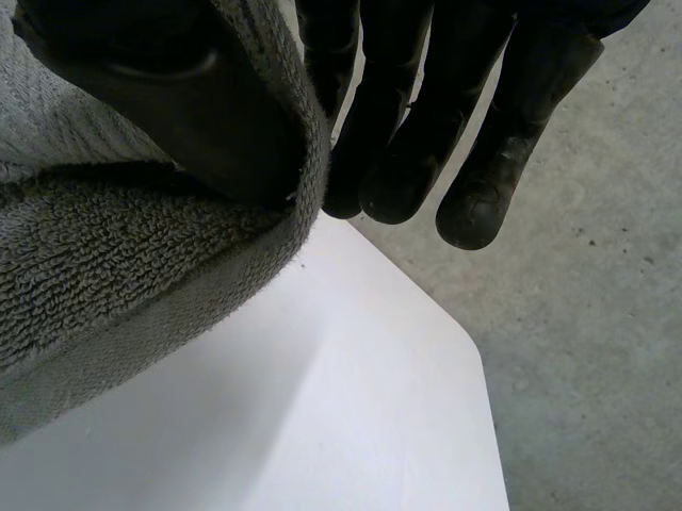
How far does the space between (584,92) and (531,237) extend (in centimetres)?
19.0

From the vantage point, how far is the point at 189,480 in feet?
0.629

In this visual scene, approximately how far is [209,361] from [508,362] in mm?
525

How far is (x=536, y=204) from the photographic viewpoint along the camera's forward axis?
0.555 m

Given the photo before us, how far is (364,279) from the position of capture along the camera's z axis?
0.498 m

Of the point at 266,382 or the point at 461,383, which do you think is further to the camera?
the point at 461,383

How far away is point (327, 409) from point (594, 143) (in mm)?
466

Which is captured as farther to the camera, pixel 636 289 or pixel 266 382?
pixel 636 289

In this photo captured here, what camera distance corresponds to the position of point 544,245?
1.872 ft

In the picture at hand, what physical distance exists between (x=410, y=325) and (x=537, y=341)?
0.800 feet

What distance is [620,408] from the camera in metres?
0.622

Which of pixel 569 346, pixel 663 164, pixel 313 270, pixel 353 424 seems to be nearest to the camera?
pixel 353 424

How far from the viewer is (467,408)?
0.448 metres

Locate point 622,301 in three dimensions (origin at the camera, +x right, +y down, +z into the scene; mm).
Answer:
(392, 69, 571)

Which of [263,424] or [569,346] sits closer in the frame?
[263,424]

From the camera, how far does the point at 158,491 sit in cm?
18.0

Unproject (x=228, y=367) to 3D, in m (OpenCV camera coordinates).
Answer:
(-0.066, 0.071, 0.255)

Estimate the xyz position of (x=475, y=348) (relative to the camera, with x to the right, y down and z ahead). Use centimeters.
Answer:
(19.9, 13.9, 60.2)

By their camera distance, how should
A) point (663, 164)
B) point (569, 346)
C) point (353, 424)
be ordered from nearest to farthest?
point (353, 424)
point (663, 164)
point (569, 346)

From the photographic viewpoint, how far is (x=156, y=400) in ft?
0.681

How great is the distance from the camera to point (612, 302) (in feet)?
1.887

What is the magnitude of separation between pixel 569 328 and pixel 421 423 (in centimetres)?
35.5

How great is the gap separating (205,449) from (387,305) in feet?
1.023
